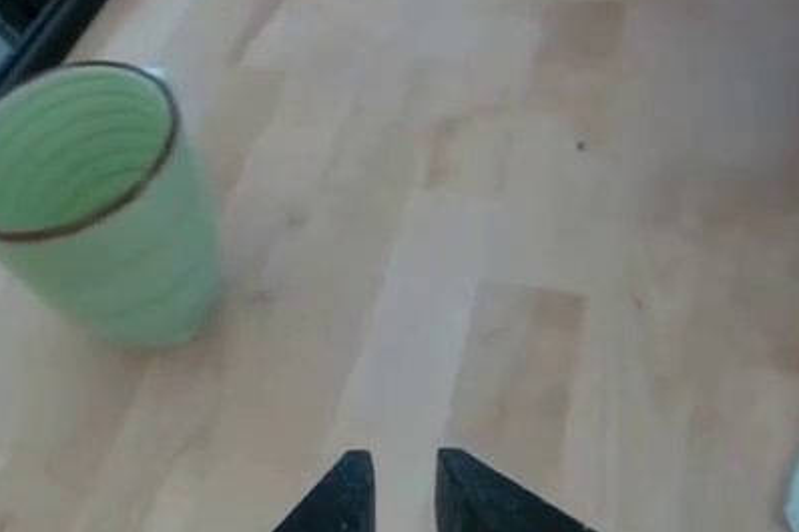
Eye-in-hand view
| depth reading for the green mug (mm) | 285 |
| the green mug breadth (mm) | 80 |
